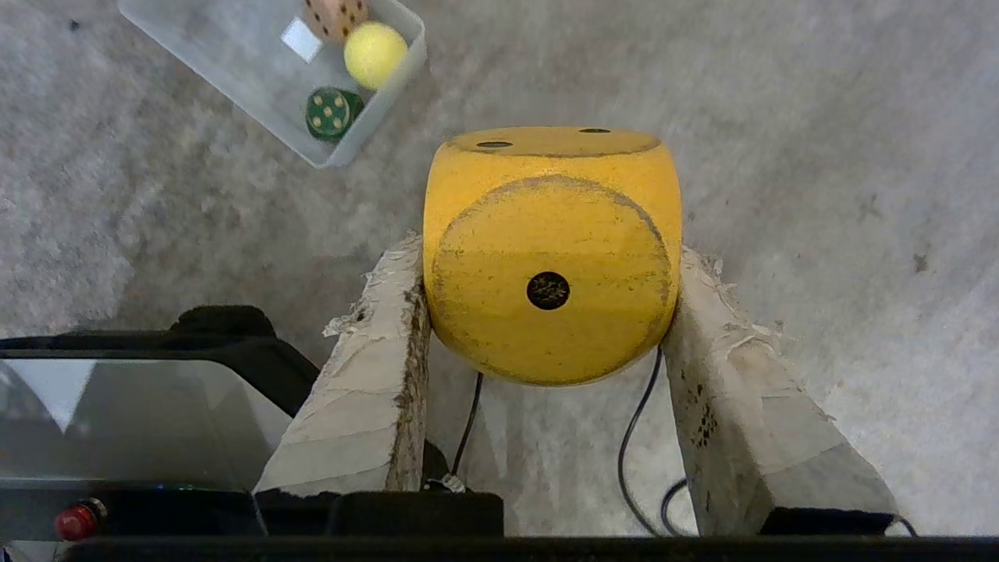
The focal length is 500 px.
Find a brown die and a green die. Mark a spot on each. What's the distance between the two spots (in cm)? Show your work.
Brown die: at (331, 28), depth: about 51.4 cm
Green die: at (334, 106), depth: about 52.1 cm
Difference in the image plane: about 7.9 cm
Depth difference = 52.1 - 51.4 = 0.7 cm
Distance = sqrt(difference in the image plane^2 + depth difference^2) = sqrt(7.9^2 + 0.7^2) = 7.9 cm
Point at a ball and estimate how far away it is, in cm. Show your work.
Location: (376, 44)
Edge pixels: (349, 35), (394, 70)
Size in the image = sqrt((394 - 349)^2 + (70 - 35)^2) = 57 px
Actual size: about 5.8 cm
Distance = focal length * actual size / size in the image = 500 * 5.8 / 57 = 50.9 cm
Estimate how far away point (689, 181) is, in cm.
56.3
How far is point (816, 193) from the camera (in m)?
0.556
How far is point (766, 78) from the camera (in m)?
0.546
